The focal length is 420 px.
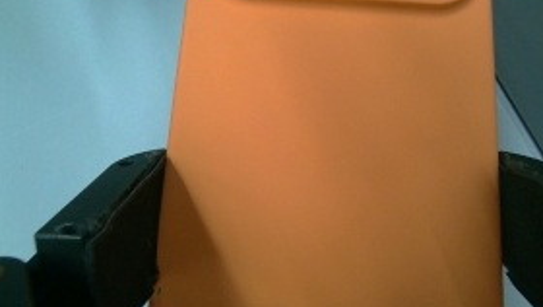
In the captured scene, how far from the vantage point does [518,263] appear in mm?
78

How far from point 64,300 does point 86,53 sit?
0.137 meters

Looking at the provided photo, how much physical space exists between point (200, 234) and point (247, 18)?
4.4cm

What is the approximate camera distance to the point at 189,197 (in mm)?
83

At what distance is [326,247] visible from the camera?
0.080 meters

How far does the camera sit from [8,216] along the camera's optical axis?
0.159 meters

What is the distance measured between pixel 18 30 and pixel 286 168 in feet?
0.516

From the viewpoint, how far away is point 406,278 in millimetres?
79

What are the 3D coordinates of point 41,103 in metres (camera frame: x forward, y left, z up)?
(0.170, 0.091, 0.020)

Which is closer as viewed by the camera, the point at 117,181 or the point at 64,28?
the point at 117,181

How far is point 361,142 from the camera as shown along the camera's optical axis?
0.082 metres

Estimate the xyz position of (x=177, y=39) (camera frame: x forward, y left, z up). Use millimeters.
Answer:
(174, 38, 47)

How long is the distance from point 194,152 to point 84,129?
10.2cm

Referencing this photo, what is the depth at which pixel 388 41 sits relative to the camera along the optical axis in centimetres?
8.3

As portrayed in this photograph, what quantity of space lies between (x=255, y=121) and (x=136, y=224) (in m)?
0.028

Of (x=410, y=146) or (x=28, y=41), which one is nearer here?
(x=410, y=146)

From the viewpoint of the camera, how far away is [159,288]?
8.2cm

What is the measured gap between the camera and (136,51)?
0.174 metres

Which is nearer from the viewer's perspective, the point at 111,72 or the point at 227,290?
the point at 227,290

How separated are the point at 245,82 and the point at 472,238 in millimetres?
53

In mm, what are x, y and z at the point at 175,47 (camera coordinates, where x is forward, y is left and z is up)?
(173, 39, 43)
